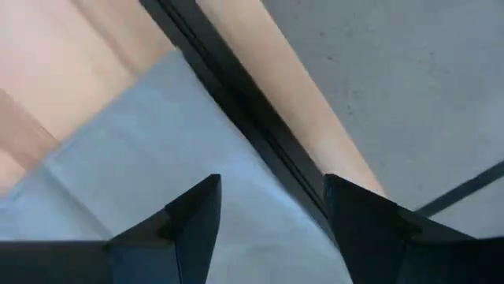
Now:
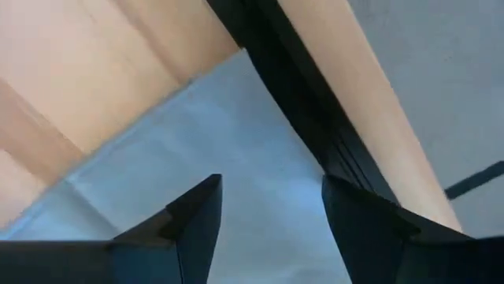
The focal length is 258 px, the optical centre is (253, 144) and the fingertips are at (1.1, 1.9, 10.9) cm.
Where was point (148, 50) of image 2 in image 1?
[108, 49]
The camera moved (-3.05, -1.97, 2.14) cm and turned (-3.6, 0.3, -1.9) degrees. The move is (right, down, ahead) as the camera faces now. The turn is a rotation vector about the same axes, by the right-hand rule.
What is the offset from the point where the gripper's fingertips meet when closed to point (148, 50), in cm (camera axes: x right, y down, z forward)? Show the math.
In image 1: (108, 49)
Lens distortion: small
With the camera's turn undone = (108, 49) rotated by (3.6, -0.3, 1.9) degrees = (106, 25)
Disparity in x = 106 - 148 = -42 px
Pixels from centre = 106 - 253 = -147 px
Depth = (focal length × move right - pixels from centre × move ahead) / disparity = (258 × (-3.05) - (-147) × 2.14) / (-42) = (-786.9 - (-314.58)) / (-42) = -472.32 / (-42) = 11.2 cm
Right of the camera = (x - centre x) × depth / focal length = (148 - 253) × 11.2 / 258 = -4.6 cm
Down from the camera = (y - centre y) × depth / focal length = (50 - 144) × 11.2 / 258 = -4.1 cm
Offset = (right, down, depth) - fingertips = (-4.6, -4.1, 11.2) - (1.1, 1.9, 10.9) = (-5.7, -6.0, 0.3) cm
Between the fingers? no
